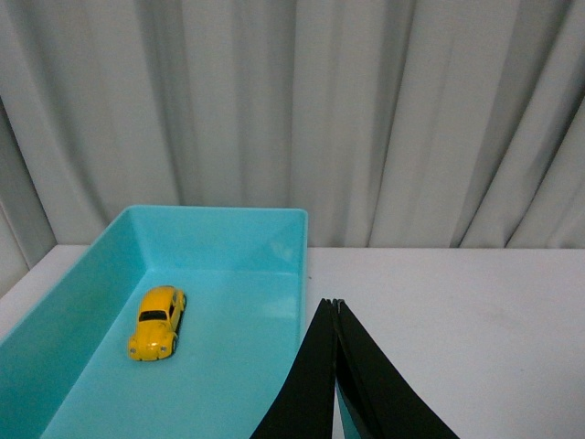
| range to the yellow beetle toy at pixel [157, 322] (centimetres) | 39.2 |
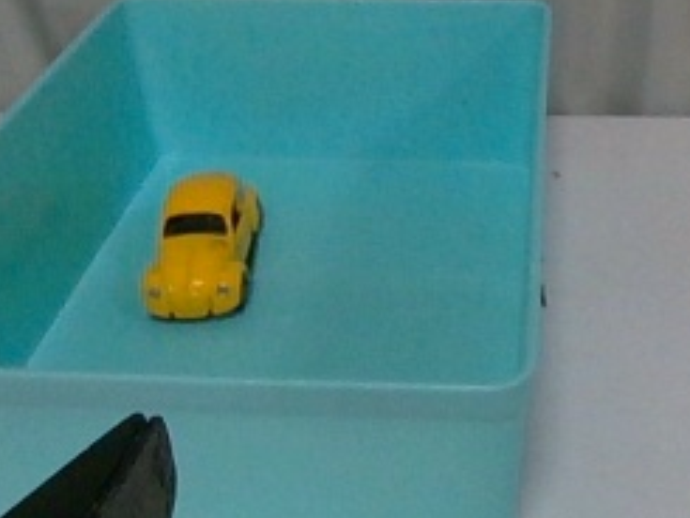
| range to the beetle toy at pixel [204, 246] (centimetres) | 52.2 |
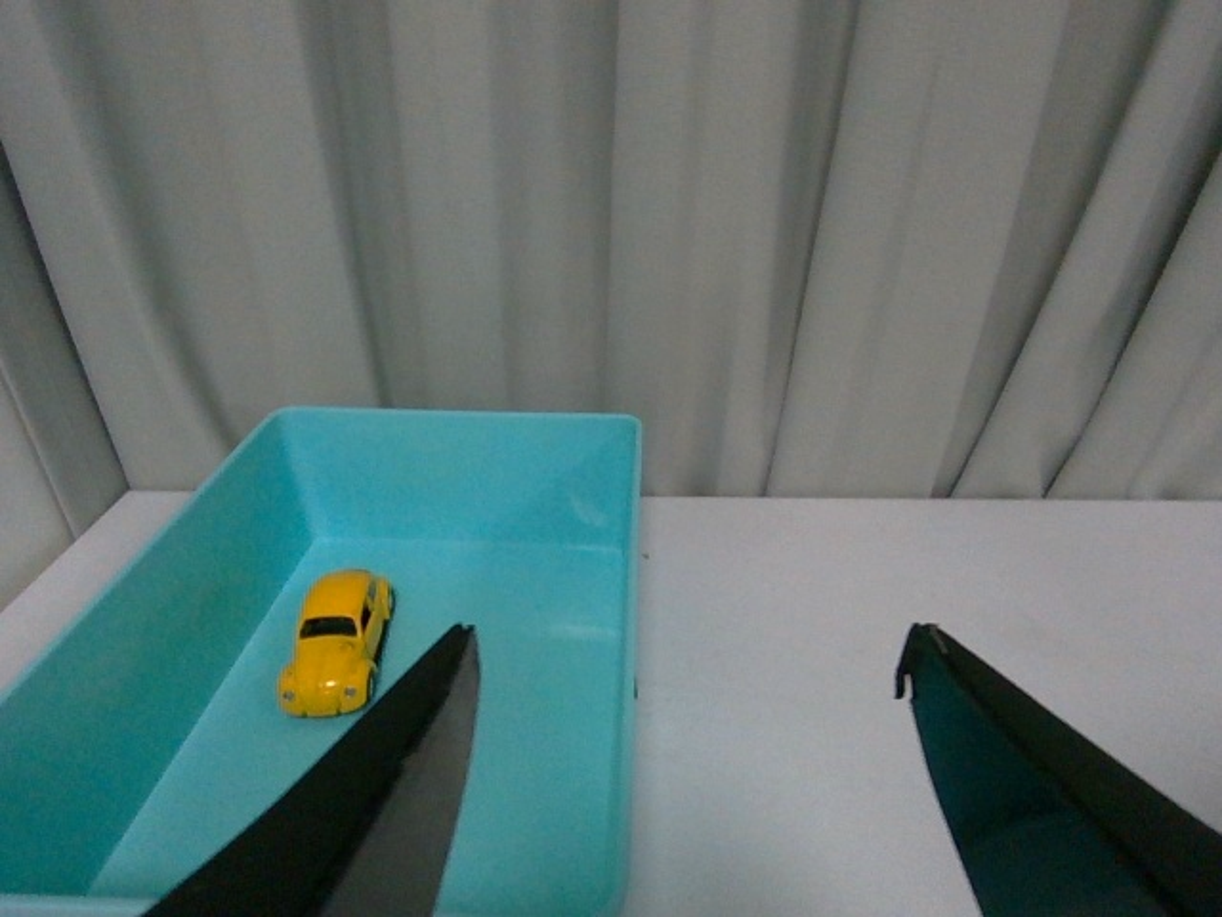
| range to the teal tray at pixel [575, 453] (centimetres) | 49.4 |
